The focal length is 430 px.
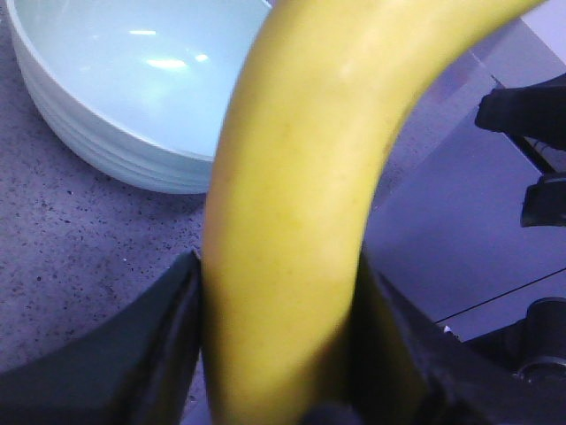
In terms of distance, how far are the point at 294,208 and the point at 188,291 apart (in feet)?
0.104

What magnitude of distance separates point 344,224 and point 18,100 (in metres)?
0.287

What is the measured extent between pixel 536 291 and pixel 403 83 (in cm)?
115.4

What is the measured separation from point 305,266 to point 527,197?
192 mm

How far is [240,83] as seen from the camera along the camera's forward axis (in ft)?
0.307

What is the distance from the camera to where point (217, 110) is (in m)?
0.366

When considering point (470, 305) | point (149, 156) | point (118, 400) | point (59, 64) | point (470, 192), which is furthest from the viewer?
point (470, 305)

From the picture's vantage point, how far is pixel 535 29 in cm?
131.7

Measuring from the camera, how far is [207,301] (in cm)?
10.4

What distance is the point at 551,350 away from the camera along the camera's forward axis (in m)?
0.412

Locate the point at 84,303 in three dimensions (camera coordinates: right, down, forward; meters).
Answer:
(-0.113, 0.063, 0.249)

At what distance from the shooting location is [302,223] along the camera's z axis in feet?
0.293

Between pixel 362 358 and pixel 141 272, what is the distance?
0.676 feet

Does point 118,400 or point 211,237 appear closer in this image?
point 118,400

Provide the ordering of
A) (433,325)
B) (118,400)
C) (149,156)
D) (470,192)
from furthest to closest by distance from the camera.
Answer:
(470,192) → (149,156) → (433,325) → (118,400)

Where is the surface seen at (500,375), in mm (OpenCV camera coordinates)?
(35, 29, 71)

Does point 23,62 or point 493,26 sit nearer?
point 493,26

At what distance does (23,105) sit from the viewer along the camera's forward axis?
29.5 cm

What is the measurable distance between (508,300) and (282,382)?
1182mm

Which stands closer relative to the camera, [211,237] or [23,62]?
[211,237]

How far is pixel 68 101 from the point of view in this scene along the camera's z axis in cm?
20.8

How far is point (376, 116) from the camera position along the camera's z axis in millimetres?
90

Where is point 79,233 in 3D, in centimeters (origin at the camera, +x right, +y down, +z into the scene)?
(-12.6, 2.5, 26.9)
